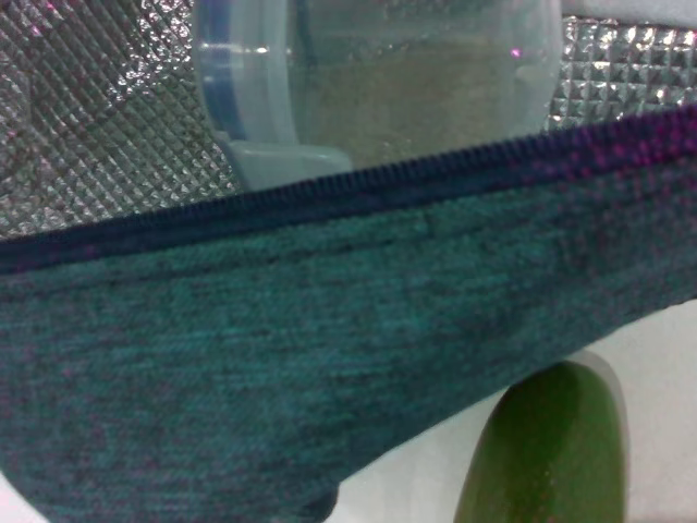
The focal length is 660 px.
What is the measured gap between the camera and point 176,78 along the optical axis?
213mm

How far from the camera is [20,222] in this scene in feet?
0.756

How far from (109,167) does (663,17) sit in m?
0.173

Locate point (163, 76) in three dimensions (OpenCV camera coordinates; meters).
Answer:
(-0.062, -0.060, 0.213)

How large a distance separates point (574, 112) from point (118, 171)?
147 millimetres

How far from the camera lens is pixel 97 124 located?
0.719 ft

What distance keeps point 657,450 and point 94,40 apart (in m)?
0.224

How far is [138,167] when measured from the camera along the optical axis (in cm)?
22.2

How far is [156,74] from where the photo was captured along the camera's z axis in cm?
21.3

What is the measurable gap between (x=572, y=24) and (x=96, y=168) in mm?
156

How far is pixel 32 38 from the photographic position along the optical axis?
0.700 ft

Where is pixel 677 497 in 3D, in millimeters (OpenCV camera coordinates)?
(107, 77, 220)

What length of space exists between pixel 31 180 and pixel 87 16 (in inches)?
2.30

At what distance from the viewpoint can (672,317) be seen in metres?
0.206

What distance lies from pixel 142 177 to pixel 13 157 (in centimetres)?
4.4

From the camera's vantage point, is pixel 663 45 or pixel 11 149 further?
pixel 11 149

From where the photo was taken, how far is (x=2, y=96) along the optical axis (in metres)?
0.219

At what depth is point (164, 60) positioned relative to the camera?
0.695ft

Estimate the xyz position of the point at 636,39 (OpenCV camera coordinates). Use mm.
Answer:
(76, -60, 180)
